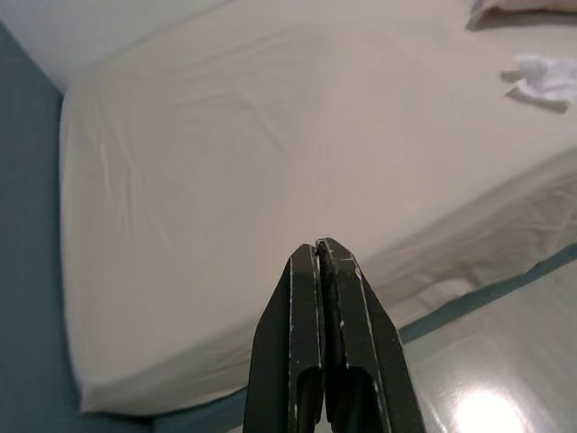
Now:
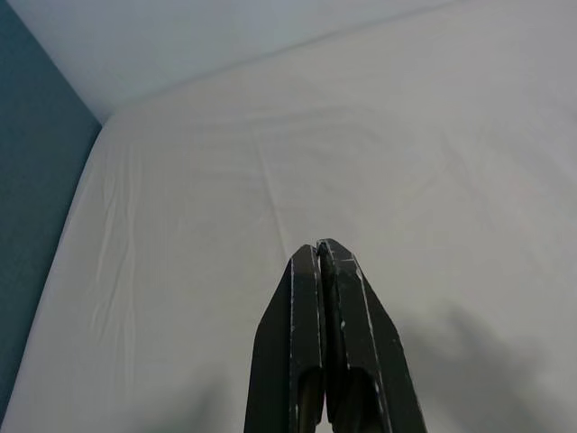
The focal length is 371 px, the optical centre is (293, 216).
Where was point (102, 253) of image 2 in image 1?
[111, 176]
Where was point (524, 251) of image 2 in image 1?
[429, 86]
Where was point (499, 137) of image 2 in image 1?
[399, 29]
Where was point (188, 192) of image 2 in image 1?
[172, 118]
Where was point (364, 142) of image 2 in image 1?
[305, 52]
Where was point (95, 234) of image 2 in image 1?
[97, 167]
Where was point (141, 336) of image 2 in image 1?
[172, 212]
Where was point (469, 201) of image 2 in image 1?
[388, 69]
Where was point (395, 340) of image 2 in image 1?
on the gripper
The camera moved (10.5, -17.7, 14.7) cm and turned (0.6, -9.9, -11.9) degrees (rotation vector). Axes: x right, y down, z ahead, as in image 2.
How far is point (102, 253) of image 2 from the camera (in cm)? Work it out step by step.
Same point in image 1: (111, 176)
Lens distortion: small
Corrected for the turn = (111, 176) rotated by (-0.6, 9.9, 11.9) degrees = (195, 154)
Parallax in y = 154 − 253 = -99 px
Pixels from centre = 154 − 216 = -62 px
Depth = (focal length × move down − pixels from centre × move ahead) / parallax = (371 × (-17.7) − (-62) × 14.7) / (-99) = (-6566.7 − (-911.4)) / (-99) = -5655.3 / (-99) = 57.1 cm
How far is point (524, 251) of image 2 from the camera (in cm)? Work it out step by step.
Same point in image 1: (429, 86)
Lens distortion: small
Corrected for the turn = (429, 86) rotated by (-0.6, 9.9, 11.9) degrees = (533, 119)
Parallax in y = 119 − 251 = -132 px
Pixels from centre = 119 − 216 = -97 px
Depth = (focal length × move down − pixels from centre × move ahead) / parallax = (371 × (-17.7) − (-97) × 14.7) / (-132) = (-6566.7 − (-1425.9)) / (-132) = -5140.8 / (-132) = 38.9 cm
